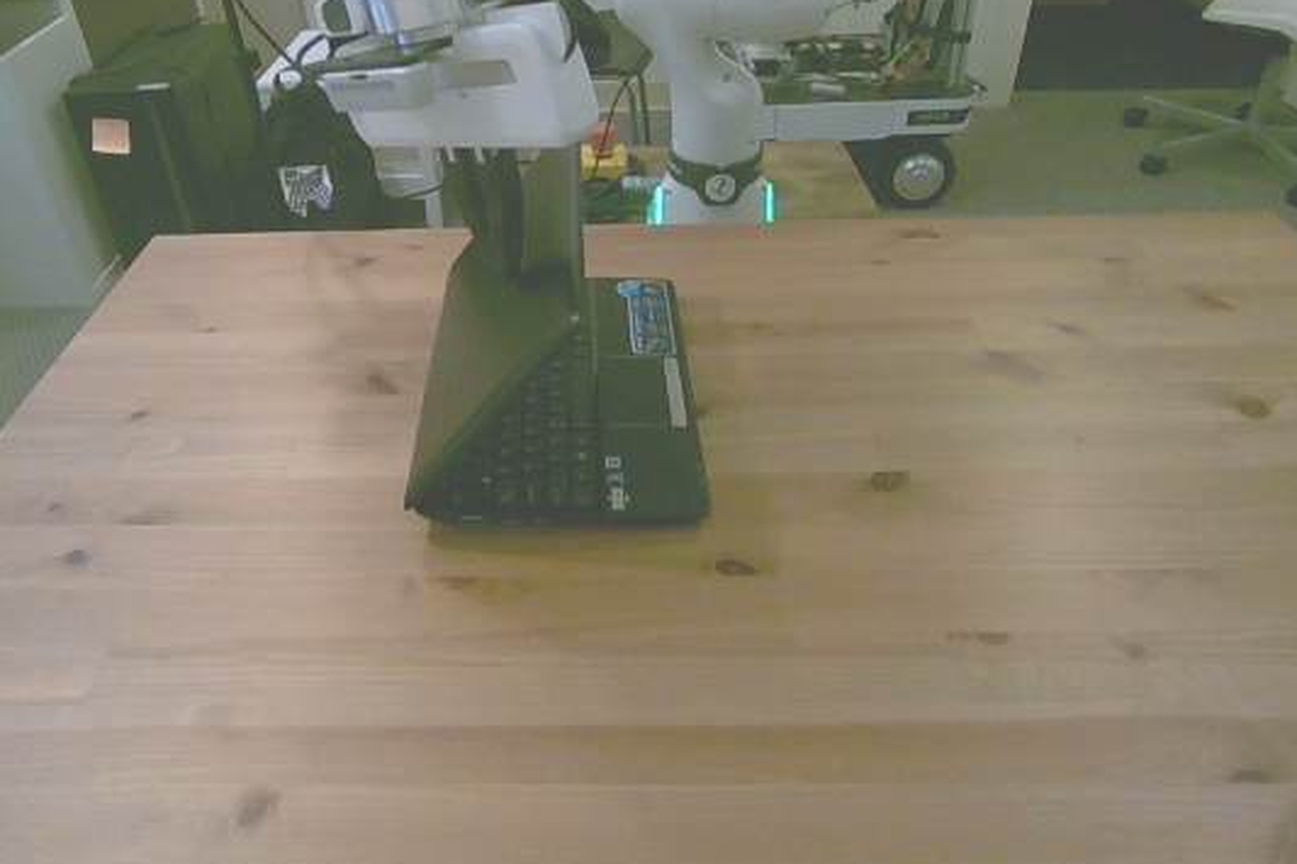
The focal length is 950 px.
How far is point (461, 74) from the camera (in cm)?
57.1
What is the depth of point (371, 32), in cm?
56.8
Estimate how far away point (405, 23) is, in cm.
54.4
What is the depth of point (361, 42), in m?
0.598
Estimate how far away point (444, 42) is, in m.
0.559
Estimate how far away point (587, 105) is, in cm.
54.4
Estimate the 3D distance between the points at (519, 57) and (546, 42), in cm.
1.8
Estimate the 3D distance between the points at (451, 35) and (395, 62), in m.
0.061
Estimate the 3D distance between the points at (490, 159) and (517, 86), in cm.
6.7
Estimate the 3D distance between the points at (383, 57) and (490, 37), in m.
0.098
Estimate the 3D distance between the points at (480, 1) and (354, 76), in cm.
12.9
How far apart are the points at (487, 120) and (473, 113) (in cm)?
1.2
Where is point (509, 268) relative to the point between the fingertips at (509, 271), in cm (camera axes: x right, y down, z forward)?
0.1, -0.1, -1.3
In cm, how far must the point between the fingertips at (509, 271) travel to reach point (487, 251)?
2.3
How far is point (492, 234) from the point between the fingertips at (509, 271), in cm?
3.5
